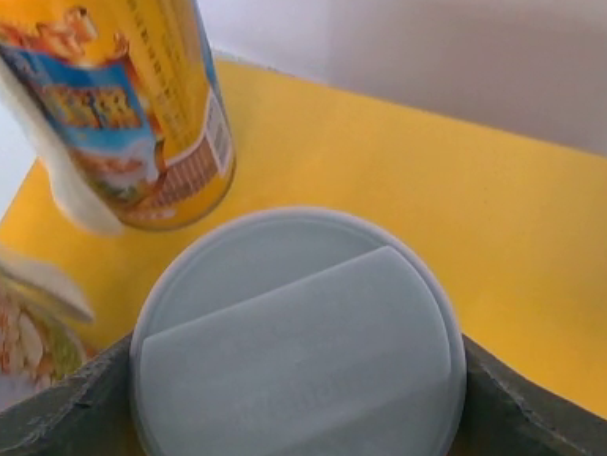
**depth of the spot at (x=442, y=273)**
25.2 cm

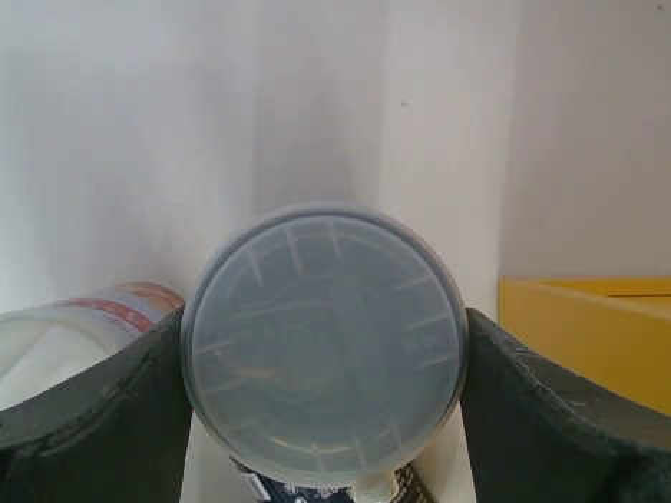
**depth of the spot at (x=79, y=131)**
29.1 cm

